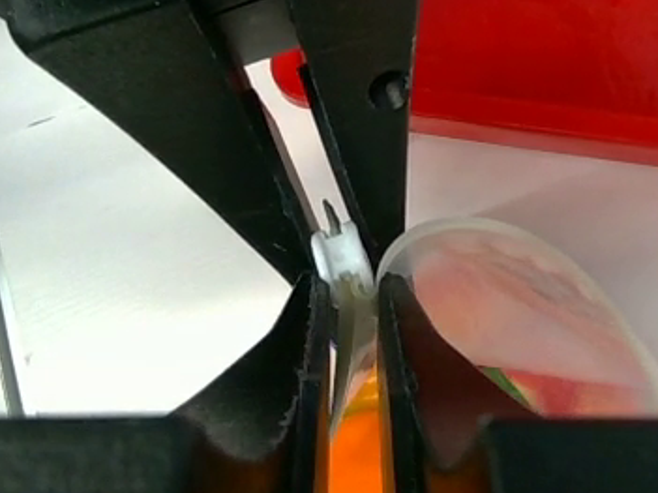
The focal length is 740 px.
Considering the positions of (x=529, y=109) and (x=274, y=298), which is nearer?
(x=529, y=109)

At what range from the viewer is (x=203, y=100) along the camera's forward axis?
110 mm

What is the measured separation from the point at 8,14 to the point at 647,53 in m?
0.373

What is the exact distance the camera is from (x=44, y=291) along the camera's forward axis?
1.408 ft

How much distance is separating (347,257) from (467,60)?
0.952 feet

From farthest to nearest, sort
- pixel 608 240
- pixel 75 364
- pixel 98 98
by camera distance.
pixel 75 364, pixel 608 240, pixel 98 98

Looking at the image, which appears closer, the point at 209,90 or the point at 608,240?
the point at 209,90

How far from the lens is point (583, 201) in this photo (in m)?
0.381

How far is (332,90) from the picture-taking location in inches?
4.71

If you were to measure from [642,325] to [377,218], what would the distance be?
0.267 m

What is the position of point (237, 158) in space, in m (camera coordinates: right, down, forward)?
(-0.016, -0.015, 0.125)

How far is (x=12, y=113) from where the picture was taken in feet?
1.494

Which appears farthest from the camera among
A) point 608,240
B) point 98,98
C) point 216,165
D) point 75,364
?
point 75,364

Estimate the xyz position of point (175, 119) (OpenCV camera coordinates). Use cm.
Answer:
(-2.3, -1.9, 11.2)

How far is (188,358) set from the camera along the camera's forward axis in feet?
1.329

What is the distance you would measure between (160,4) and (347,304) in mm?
72

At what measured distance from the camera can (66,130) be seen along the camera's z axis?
0.445 m

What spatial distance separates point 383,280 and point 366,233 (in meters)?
0.012

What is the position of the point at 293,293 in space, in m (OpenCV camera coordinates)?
(-0.006, 0.008, 0.134)

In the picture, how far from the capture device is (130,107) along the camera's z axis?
0.106 meters

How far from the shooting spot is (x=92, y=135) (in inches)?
17.39

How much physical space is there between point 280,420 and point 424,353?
0.029 metres

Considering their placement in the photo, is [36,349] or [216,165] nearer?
[216,165]
